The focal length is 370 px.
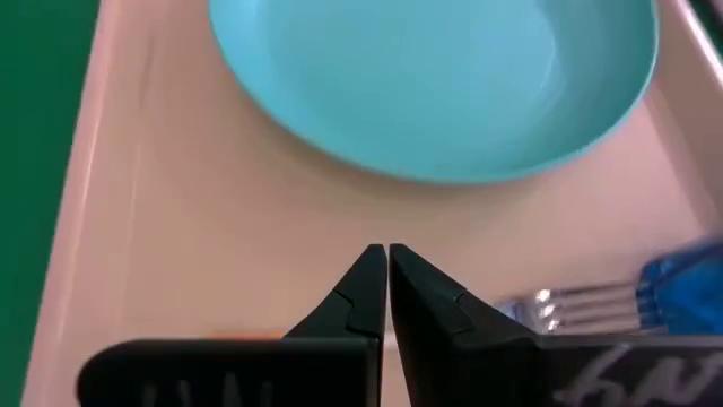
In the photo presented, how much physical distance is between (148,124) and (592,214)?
9.64 inches

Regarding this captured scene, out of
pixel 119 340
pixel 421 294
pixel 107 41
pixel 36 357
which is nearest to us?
pixel 421 294

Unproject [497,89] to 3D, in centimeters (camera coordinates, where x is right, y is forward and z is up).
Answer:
(8.1, 21.4, 6.6)

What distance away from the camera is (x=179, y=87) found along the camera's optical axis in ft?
0.689

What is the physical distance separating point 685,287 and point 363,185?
15.8 centimetres

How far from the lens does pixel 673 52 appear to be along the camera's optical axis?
8.75 inches

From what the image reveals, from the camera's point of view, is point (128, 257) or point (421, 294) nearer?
point (421, 294)

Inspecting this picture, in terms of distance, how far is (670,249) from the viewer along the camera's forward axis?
189 millimetres

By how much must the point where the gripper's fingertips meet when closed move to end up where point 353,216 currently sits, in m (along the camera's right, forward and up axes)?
(-0.014, 0.079, 0.011)

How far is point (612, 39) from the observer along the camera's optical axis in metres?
0.211

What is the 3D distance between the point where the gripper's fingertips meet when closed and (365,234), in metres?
0.076

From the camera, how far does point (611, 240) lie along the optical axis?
189mm

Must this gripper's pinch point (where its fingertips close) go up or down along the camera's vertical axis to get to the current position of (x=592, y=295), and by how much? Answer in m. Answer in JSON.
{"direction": "down", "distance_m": 0.027}

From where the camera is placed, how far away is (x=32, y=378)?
0.137 metres

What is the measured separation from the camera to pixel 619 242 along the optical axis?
189 millimetres

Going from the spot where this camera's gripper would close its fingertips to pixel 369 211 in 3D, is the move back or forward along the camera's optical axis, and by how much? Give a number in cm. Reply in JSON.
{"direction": "forward", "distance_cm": 8.0}

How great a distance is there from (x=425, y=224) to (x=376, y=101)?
7.5cm

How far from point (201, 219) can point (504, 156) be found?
160 mm

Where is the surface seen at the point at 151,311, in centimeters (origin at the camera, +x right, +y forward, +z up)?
(-9.5, 16.7, -5.0)

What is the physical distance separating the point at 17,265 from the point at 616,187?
308 millimetres

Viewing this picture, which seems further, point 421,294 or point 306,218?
point 306,218

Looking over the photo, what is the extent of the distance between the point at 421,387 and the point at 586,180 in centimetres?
17.6

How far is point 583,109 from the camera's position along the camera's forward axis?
199mm

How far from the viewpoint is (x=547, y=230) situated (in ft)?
0.624

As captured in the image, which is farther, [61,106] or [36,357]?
[61,106]

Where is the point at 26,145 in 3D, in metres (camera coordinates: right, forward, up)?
(-0.179, 0.195, 0.031)

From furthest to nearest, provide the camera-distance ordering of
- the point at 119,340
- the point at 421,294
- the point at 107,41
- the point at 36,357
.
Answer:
the point at 107,41 → the point at 119,340 → the point at 36,357 → the point at 421,294
